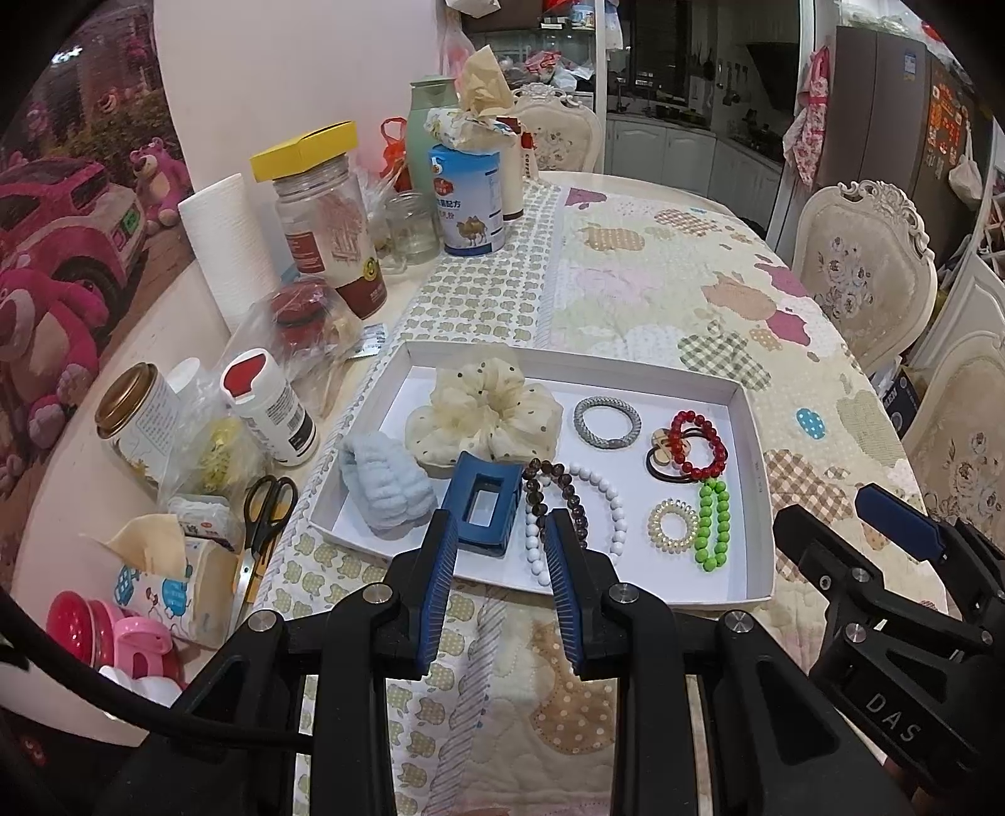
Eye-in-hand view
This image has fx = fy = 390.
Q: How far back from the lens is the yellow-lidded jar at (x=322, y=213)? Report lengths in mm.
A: Its depth is about 351 millimeters.
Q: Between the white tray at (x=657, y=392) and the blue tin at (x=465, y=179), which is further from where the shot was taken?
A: The blue tin lies farther out.
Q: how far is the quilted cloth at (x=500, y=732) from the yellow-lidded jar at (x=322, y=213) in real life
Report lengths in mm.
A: 501 millimeters
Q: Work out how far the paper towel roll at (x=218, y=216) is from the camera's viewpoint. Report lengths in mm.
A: Close to 277 millimeters.
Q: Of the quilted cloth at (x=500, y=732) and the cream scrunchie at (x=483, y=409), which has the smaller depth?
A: I'd say the quilted cloth.
